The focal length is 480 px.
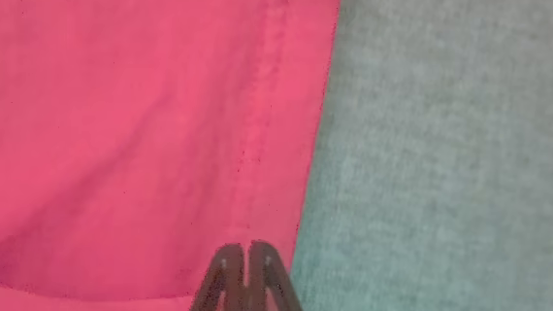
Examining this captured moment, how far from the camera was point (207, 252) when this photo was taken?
11.8 centimetres

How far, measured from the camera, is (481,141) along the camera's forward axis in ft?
0.449

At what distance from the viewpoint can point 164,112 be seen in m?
0.121

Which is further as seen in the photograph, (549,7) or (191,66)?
(549,7)

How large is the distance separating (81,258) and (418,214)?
89 millimetres

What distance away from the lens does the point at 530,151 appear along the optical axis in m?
0.139

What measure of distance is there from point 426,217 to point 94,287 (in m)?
0.089

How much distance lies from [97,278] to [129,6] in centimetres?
6.9

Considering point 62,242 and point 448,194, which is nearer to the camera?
point 62,242

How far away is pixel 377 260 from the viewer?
128 mm

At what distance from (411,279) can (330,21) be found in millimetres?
71

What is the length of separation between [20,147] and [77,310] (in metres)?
0.043

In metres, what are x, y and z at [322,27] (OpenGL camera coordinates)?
(0.011, 0.032, -0.129)

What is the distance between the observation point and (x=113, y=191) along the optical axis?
0.116 m

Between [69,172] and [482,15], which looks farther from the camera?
[482,15]

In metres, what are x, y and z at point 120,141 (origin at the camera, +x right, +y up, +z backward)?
(-0.039, 0.004, -0.118)

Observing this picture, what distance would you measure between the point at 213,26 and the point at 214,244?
5.5 centimetres

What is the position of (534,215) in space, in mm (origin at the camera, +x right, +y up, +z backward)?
(71, -17, -137)

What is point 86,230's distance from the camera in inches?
4.50

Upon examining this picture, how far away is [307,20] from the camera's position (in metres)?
0.129

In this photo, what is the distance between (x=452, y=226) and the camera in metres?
0.133
